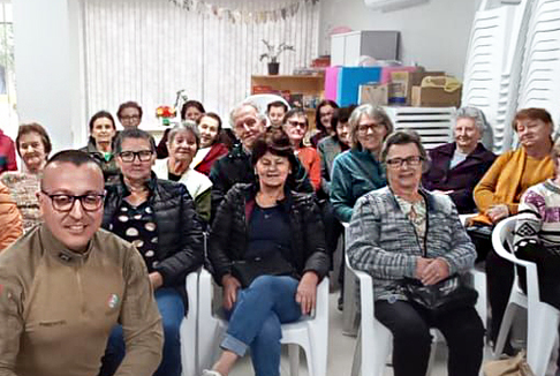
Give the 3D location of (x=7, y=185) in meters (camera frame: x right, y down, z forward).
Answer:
(-1.23, -0.01, 3.11)

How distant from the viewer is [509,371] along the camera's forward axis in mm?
2603

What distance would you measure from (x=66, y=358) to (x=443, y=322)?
4.58 feet

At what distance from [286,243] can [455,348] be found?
79cm

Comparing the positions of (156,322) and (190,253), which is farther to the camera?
(190,253)

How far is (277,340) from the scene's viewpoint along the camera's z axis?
253cm

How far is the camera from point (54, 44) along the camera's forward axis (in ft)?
15.7

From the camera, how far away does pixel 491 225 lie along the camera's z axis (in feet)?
11.0

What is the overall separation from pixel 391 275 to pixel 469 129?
4.71 ft

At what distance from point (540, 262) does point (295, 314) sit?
3.60ft

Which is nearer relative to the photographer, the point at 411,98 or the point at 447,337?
the point at 447,337

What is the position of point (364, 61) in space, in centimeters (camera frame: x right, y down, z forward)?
(83, -123, 668)

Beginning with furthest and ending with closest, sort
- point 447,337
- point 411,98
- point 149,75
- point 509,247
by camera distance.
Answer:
1. point 149,75
2. point 411,98
3. point 509,247
4. point 447,337

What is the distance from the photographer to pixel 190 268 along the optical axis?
2.64 metres

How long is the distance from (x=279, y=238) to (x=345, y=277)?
1.00 metres

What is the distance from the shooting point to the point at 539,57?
391cm

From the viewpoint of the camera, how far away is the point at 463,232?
2.76 m

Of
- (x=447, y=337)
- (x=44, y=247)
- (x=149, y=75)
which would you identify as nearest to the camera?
(x=44, y=247)

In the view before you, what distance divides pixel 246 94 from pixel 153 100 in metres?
1.33

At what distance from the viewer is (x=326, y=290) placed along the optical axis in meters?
2.70

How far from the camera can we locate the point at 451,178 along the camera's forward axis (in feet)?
12.5

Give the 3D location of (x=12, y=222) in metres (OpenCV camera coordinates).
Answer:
(-1.03, 0.13, 2.63)

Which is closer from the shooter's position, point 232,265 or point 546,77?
point 232,265
